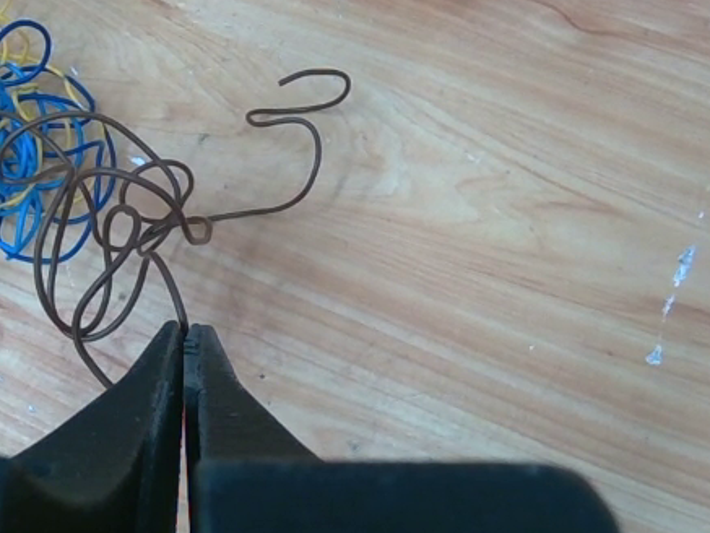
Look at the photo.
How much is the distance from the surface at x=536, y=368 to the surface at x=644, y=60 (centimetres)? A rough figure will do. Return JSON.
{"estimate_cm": 12}

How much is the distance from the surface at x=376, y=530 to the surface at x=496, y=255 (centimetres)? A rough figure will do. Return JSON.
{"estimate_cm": 23}

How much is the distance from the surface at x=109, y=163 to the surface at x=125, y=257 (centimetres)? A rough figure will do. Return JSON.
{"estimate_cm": 4}

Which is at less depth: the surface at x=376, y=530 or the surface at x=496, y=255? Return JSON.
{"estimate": "surface at x=376, y=530"}

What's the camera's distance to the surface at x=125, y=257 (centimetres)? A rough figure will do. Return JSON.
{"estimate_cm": 24}

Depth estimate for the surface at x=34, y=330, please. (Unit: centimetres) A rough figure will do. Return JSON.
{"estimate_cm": 24}

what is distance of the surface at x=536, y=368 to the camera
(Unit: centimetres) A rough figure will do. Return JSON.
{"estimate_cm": 25}

